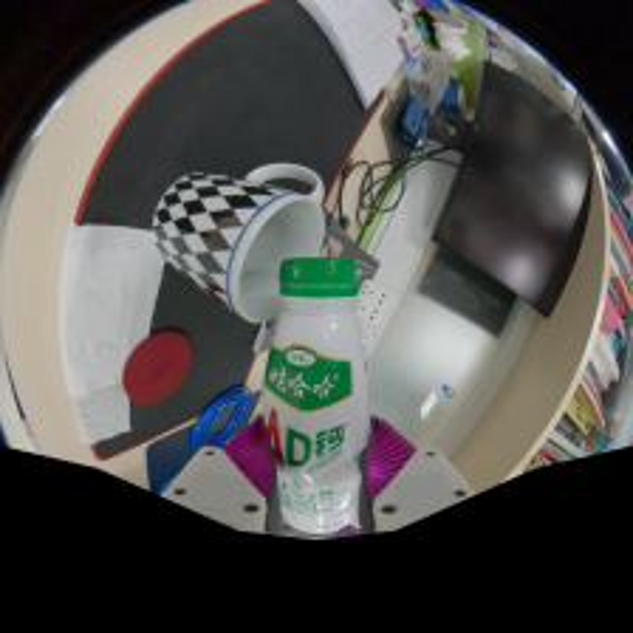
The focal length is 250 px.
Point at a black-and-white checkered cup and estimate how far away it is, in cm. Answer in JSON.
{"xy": [230, 235], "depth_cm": 10.4}
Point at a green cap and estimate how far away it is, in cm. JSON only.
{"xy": [312, 278], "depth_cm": 9.9}
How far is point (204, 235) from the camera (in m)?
0.110
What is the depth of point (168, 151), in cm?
10.9
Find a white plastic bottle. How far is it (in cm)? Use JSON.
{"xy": [315, 382], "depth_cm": 9.7}
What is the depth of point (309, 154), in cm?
23.8
